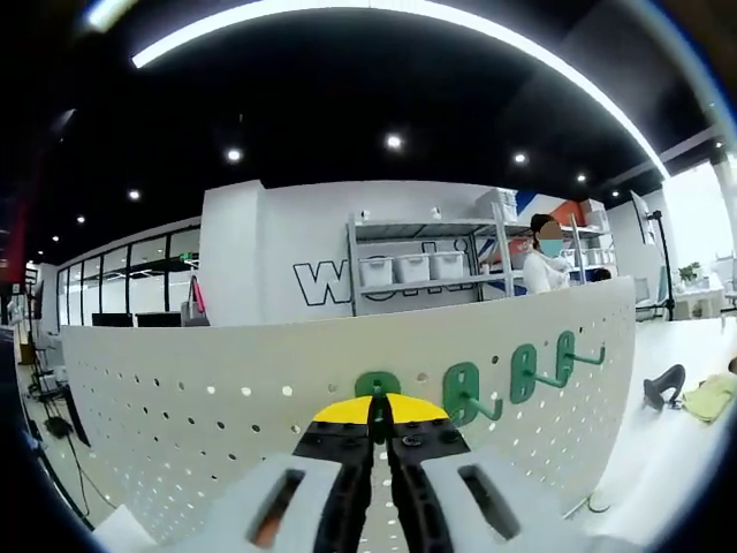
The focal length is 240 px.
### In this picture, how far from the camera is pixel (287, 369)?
~12 cm

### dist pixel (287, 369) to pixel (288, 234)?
~263 cm

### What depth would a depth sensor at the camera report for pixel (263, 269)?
~241 cm

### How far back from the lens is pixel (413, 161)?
~279 cm

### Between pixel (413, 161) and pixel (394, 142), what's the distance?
~81 cm

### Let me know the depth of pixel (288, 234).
~252 cm

